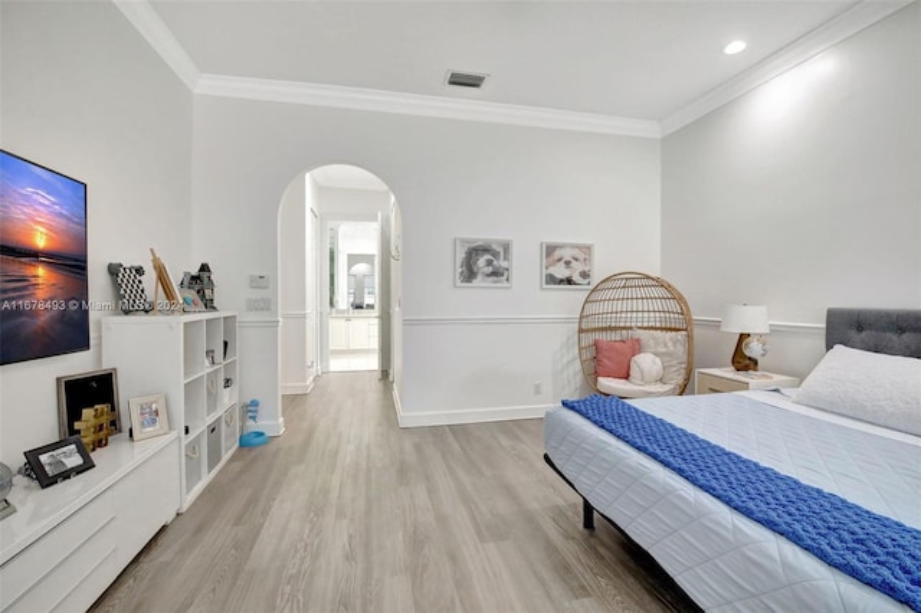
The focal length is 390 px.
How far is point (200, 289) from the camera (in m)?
2.807
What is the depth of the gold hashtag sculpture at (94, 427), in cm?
174.4
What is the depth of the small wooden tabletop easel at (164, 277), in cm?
226.8
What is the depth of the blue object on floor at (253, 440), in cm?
295.7
